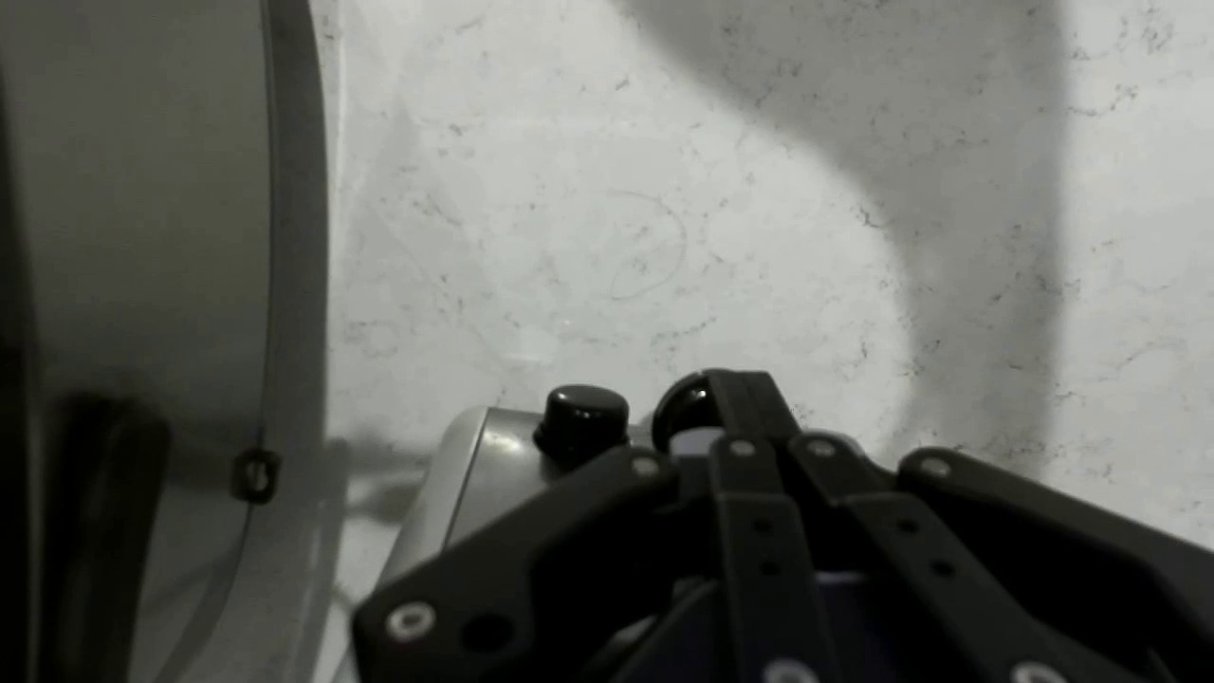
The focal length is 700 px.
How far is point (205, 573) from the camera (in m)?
0.193
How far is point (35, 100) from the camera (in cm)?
10.5
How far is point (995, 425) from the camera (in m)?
0.273
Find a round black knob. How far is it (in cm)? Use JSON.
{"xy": [583, 425], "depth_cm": 19.3}
